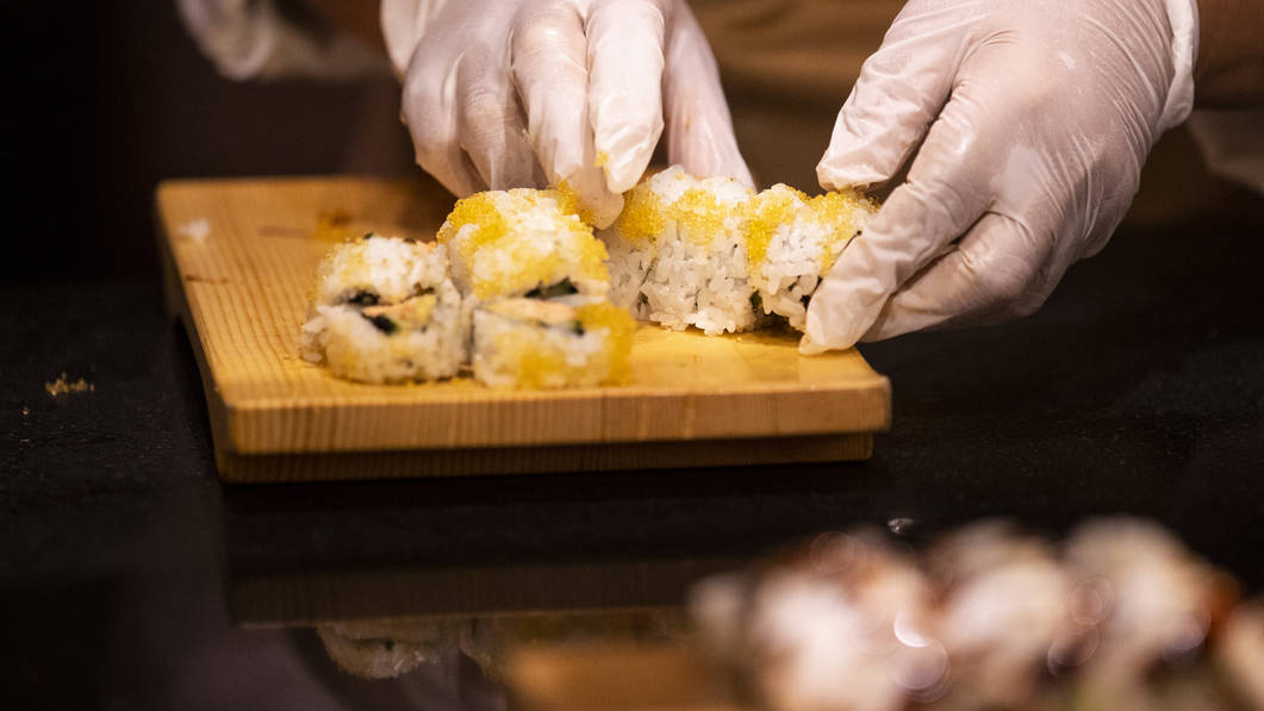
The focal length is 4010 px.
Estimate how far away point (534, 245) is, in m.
1.062
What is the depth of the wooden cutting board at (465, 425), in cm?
103.3
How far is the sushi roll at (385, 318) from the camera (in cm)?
105.0
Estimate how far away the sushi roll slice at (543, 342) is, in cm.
103.6
